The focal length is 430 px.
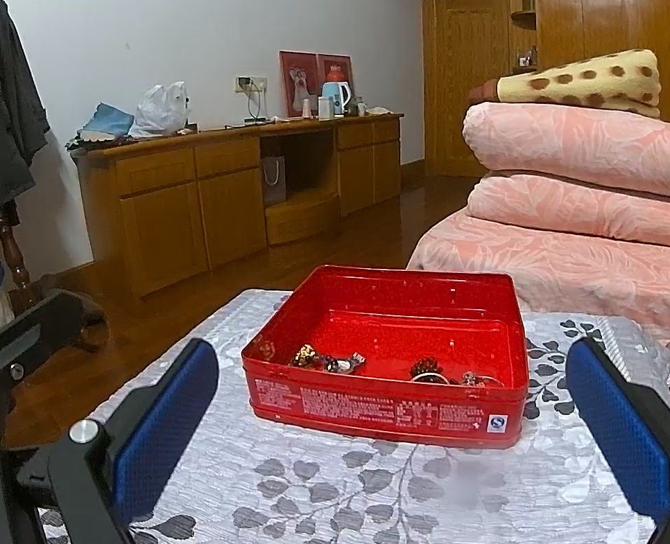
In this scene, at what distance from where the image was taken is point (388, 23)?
3.281 meters

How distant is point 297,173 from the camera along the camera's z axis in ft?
8.147

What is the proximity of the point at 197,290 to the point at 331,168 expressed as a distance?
1.115m

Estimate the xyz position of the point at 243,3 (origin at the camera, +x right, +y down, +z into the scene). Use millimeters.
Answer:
(-602, -1563, 2136)

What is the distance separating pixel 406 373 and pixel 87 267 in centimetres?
187.7

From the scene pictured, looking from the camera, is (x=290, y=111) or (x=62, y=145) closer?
(x=62, y=145)

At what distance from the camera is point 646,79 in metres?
0.745

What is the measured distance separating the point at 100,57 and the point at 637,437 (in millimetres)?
2191

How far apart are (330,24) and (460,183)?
175.0 cm

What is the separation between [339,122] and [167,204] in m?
1.146

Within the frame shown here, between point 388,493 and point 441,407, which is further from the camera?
point 441,407

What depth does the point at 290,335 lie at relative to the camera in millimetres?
475

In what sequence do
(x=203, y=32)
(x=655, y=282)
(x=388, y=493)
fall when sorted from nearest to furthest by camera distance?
(x=388, y=493) < (x=655, y=282) < (x=203, y=32)

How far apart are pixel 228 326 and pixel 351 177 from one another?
7.059 ft

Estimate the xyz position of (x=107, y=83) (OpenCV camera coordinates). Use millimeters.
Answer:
(-1116, -843, 1671)

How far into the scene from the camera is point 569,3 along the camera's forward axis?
2.407 meters

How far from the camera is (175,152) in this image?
162.2 centimetres

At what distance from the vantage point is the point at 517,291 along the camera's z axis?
32.46 inches

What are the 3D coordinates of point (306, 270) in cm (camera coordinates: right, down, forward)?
(-12.8, -0.6, 194.6)

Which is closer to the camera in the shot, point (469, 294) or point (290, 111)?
point (469, 294)

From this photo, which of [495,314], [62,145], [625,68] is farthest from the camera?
[62,145]

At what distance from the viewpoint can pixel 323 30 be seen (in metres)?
2.716

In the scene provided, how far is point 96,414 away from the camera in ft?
1.257
